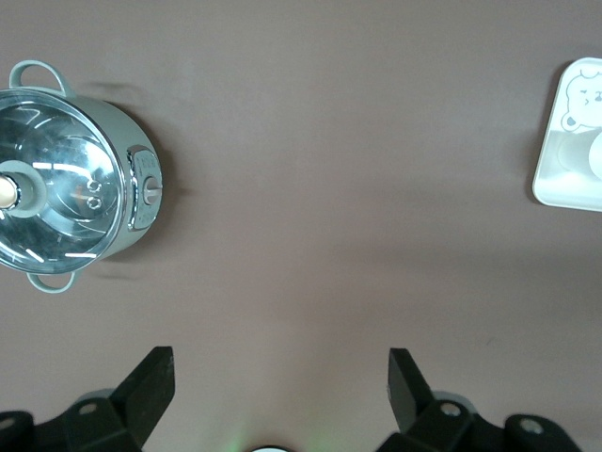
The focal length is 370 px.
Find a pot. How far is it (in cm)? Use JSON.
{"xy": [70, 194], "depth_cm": 55.1}
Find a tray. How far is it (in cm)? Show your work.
Position in the image: (555, 160)
Endpoints: (566, 67), (566, 207)
Size in the image = 207 − 67 = 140 px
Physical size ≈ 21.3 cm
Depth = focal length × physical size ÷ size in the image = 370 × 21.3 ÷ 140 = 56.3 cm
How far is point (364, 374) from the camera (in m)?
0.670
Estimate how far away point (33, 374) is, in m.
0.690
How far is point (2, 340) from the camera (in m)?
0.675
